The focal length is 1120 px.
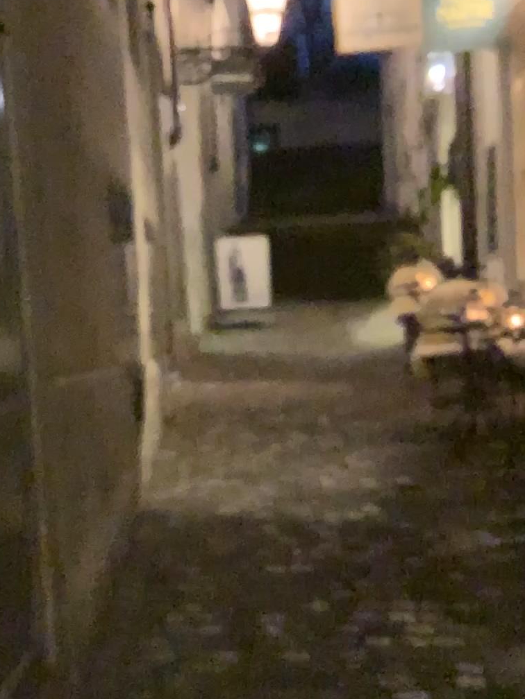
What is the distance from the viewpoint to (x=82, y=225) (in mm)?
3832

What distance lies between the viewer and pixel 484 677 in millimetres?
3113

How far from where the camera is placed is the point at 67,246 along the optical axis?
3538mm

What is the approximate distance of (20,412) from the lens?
2661 mm

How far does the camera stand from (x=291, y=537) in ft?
14.8

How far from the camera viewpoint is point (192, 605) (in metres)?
3.74
